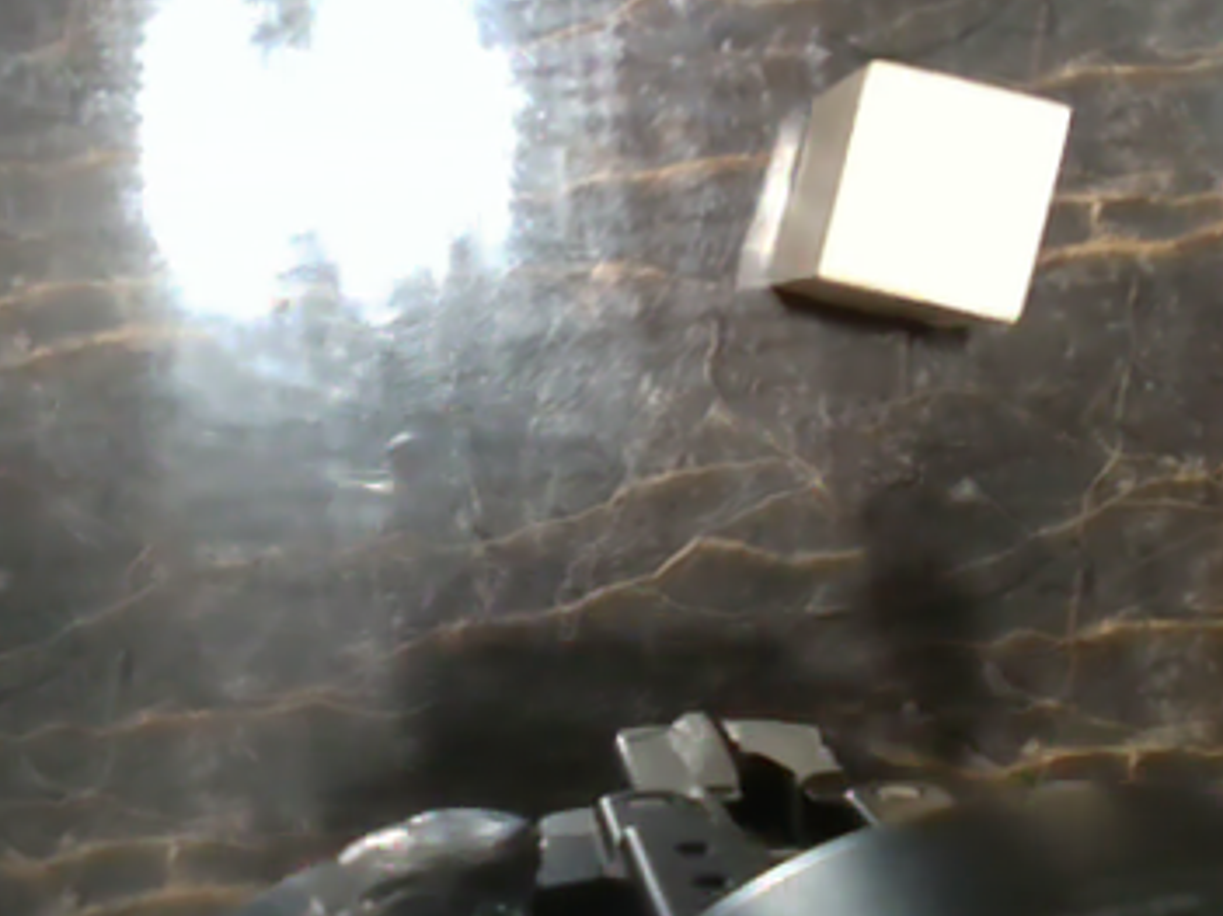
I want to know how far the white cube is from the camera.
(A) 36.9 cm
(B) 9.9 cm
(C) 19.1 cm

(A) 36.9 cm

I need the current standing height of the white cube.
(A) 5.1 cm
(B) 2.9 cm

(A) 5.1 cm

